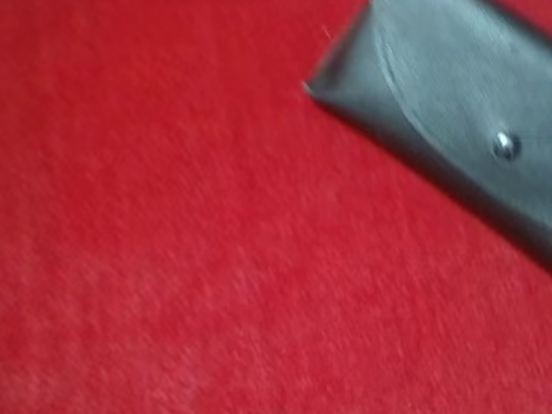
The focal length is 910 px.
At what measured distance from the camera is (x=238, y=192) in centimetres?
34.5

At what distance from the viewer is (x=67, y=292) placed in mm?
335

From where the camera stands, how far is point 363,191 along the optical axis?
0.342 meters

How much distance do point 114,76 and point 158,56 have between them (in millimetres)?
19

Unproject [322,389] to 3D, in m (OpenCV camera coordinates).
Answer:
(0.016, 0.063, 0.316)

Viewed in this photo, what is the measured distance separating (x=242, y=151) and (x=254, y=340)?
7.4cm

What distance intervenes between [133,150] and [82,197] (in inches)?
1.03

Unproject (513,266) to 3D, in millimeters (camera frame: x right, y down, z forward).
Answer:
(86, 22, 328)

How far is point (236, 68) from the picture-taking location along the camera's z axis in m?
0.364

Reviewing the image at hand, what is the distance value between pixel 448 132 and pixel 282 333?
9.2cm

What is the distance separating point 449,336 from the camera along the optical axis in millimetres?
320

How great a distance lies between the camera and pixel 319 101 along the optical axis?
35.2 centimetres

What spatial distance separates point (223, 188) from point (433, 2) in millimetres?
103

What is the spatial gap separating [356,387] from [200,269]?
0.071 meters

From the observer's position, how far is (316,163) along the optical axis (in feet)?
1.139

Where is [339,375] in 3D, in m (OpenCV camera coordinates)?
(0.022, 0.059, 0.318)

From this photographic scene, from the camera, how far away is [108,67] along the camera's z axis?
14.45 inches

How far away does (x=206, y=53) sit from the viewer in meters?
0.367
